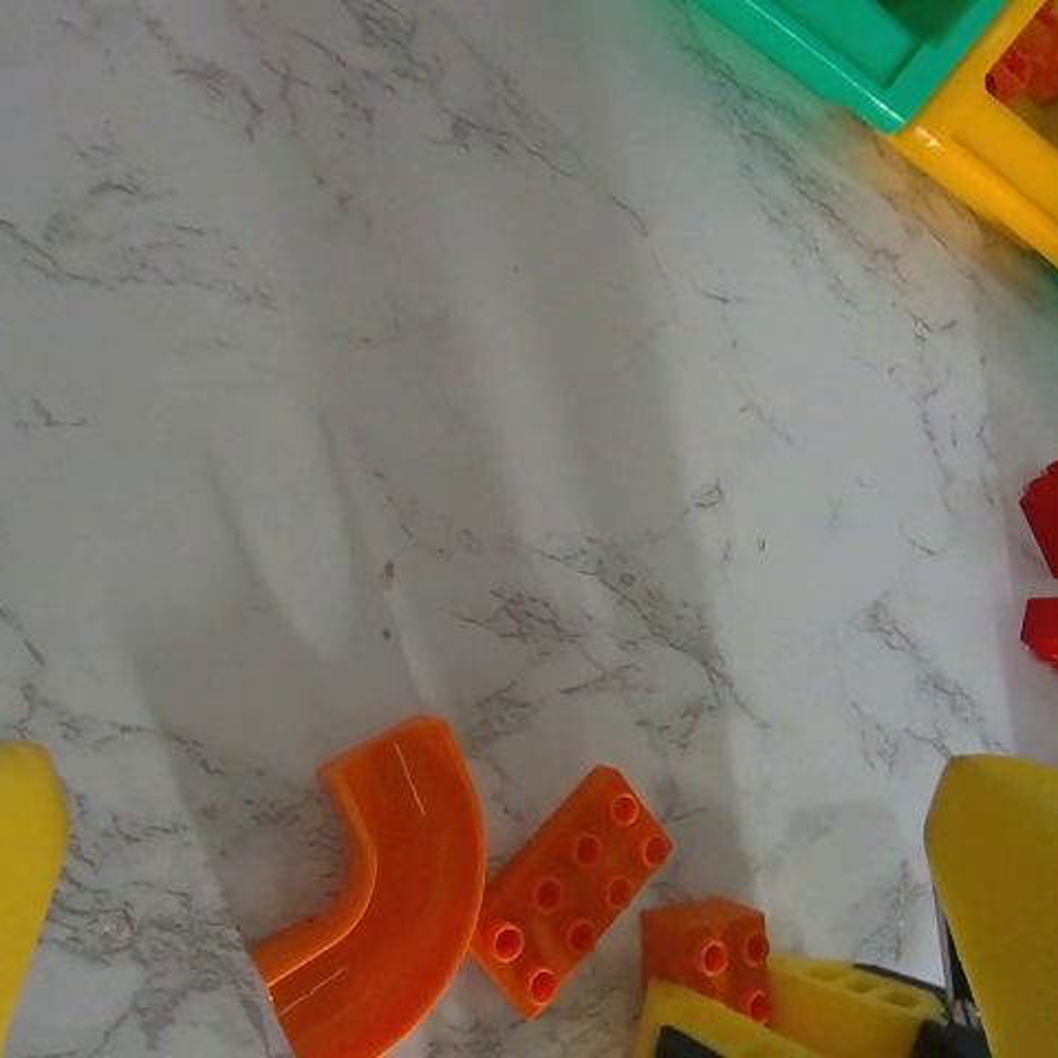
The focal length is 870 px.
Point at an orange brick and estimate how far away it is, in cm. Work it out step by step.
Pixel: (565, 887)
Edge pixels: (492, 975), (638, 798)
Span in pixels = sqrt((638 - 492)^2 + (975 - 798)^2) = 229 px
Physical span: about 6.1 cm
Depth = focal length * physical span / span in pixels = 870 * 6.1 / 229 = 23.2 cm
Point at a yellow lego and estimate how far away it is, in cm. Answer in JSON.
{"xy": [849, 1012], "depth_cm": 23.0}
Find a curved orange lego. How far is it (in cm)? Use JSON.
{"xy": [360, 970], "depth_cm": 20.5}
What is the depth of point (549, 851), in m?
0.234
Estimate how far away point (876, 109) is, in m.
0.304
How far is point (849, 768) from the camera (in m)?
0.300
